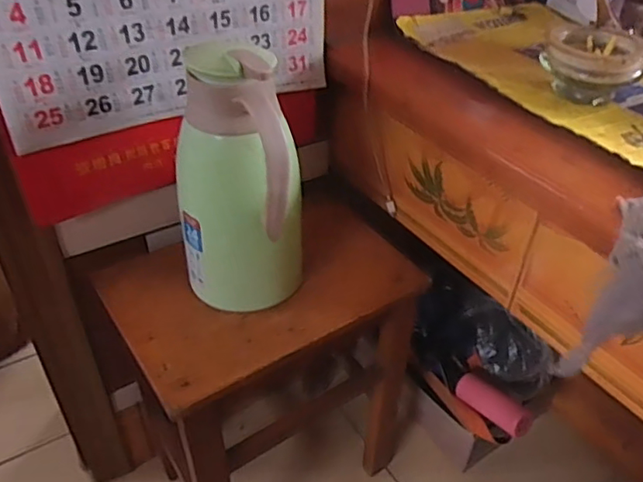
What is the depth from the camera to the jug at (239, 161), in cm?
57.2
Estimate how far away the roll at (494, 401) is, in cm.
87.9
